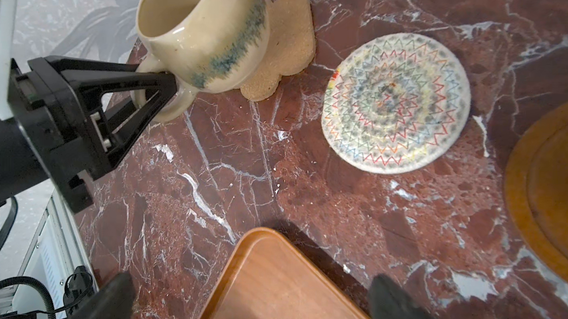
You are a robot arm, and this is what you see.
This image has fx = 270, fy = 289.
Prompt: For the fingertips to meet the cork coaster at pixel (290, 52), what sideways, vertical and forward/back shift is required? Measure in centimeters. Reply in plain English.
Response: The TCP reaches the cork coaster at pixel (290, 52) after a tool-frame translation of 4.8 centimetres to the right, 3.0 centimetres up and 22.2 centimetres forward.

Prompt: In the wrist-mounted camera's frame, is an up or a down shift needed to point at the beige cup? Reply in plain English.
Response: In the camera picture, the vertical way to aim at the beige cup is up.

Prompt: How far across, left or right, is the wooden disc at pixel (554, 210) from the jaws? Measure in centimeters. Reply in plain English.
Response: For the fingers to line up with the wooden disc at pixel (554, 210), the hand should shift 17.2 centimetres to the right.

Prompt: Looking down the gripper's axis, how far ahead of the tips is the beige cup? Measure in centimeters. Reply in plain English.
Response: In the pointing direction, the distance still to close between the jaws and the beige cup is 13.4 centimetres.

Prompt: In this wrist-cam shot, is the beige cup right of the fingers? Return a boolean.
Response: False

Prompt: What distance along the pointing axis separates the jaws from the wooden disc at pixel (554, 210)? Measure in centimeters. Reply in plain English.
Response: The forward offset of the wooden disc at pixel (554, 210) from the gripper's fingertips along the approach axis is 5.2 centimetres.

